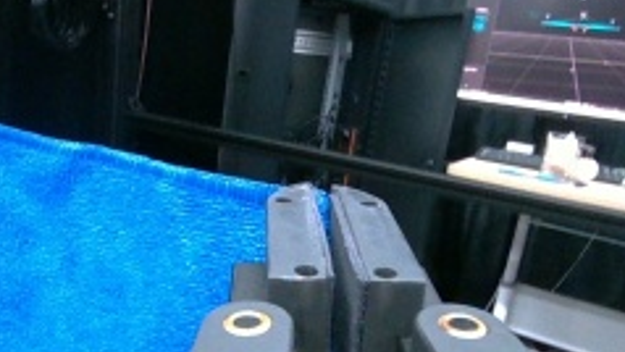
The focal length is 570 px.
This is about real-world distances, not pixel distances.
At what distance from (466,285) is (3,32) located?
164.1 cm

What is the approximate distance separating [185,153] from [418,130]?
0.684m

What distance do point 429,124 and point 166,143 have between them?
0.740 meters

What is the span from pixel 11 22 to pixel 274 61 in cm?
67.5

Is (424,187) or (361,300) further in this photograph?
(424,187)

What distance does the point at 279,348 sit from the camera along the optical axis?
0.065 m

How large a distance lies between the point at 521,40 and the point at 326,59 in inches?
31.13

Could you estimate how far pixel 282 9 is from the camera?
1595mm

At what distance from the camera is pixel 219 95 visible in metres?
1.465

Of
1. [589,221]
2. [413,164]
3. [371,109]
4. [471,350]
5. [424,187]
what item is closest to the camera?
[471,350]

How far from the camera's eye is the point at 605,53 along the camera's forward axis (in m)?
1.485

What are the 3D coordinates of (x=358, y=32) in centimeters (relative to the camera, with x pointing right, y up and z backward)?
(16.2, 51.7, -212.8)

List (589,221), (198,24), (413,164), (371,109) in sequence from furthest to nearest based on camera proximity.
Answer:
(371,109) → (413,164) → (198,24) → (589,221)

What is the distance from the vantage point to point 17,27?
4.478ft

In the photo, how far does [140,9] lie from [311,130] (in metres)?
0.889

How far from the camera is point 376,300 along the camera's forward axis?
78 millimetres

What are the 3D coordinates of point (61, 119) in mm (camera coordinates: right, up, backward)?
(-670, 151, -1493)

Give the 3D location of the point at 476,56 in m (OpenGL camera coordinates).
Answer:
(0.437, 0.318, -1.588)

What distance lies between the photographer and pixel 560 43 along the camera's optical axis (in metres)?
1.518

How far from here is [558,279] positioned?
6.126 ft

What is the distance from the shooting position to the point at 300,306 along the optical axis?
0.080 meters

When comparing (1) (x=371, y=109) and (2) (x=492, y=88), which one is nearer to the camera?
(2) (x=492, y=88)

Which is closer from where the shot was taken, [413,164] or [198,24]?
[198,24]
